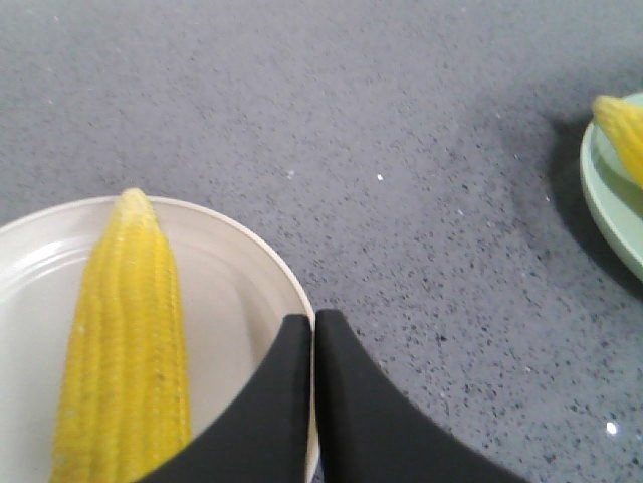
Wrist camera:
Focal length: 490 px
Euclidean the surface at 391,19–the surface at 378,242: 0.237 metres
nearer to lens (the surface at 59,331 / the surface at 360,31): the surface at 59,331
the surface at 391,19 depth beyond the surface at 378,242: 0.144 metres
